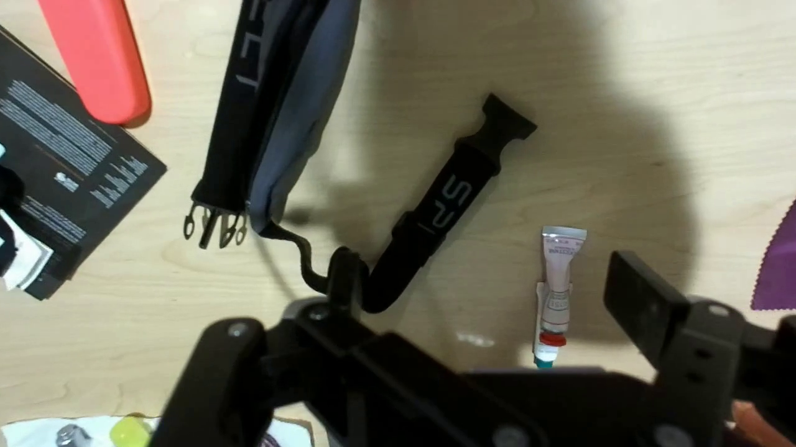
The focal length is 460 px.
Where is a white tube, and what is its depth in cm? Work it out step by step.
Location: (562, 238)
Edges: (549, 331), (565, 227)
Size in the image = √((565 − 549)² + (331 − 227)²) = 105 px
True size ≈ 7.0 cm
Distance = focal length × true size ÷ size in the image = 460 × 7.0 ÷ 105 = 30.7 cm
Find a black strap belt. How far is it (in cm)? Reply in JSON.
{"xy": [426, 222], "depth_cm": 28.9}
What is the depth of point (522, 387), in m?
0.09
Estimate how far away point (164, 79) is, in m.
0.28
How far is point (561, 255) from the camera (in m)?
0.30
